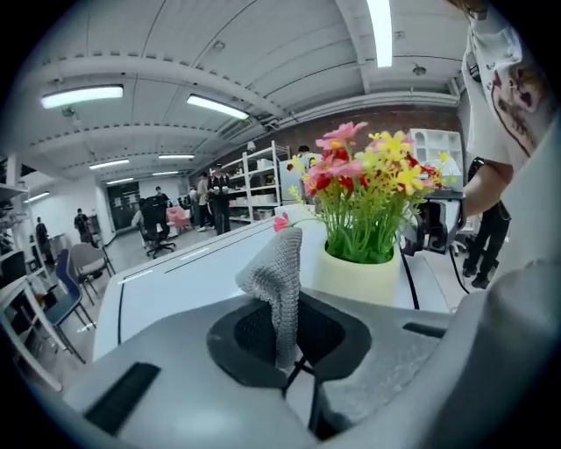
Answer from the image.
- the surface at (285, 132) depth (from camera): 316 centimetres
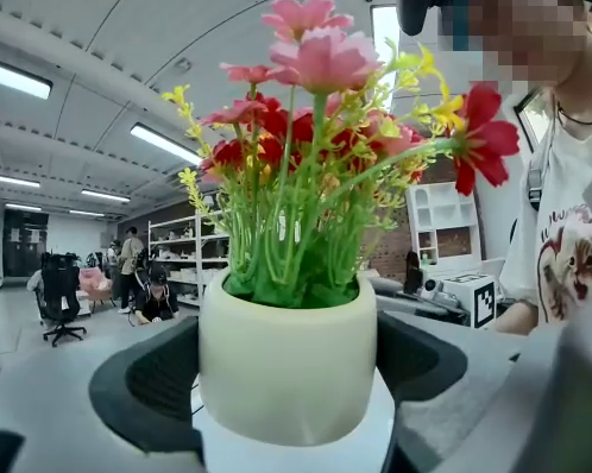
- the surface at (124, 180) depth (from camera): 315 centimetres
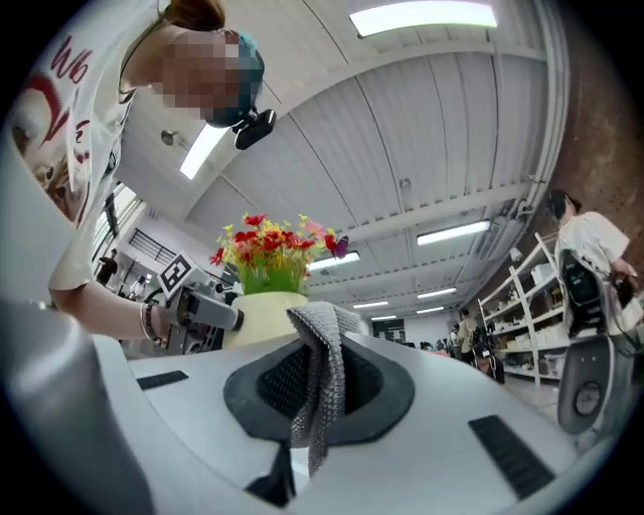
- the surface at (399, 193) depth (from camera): 196 centimetres
